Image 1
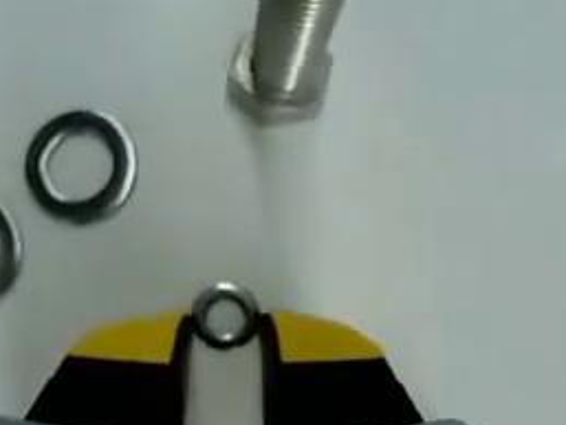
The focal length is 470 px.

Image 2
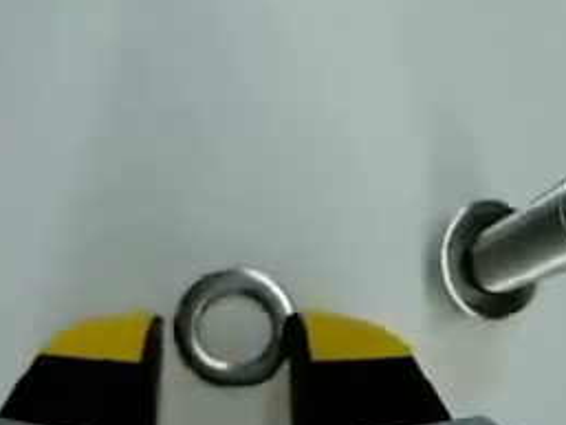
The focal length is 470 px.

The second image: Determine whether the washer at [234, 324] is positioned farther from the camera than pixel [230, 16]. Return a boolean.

false

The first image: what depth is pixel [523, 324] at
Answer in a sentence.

The camera is 14.5 cm from pixel [523, 324].

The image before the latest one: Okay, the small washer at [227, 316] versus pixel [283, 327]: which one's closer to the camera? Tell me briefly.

Pixel [283, 327].

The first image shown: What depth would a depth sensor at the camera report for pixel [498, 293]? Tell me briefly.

Approximately 14.5 cm.

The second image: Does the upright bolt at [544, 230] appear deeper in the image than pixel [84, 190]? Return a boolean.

false

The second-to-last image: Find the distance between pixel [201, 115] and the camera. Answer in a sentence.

I'd say 14.1 cm.

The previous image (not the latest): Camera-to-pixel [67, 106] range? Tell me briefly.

Approximately 13.6 cm.

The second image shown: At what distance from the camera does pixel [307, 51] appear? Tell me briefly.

16.6 cm from the camera.

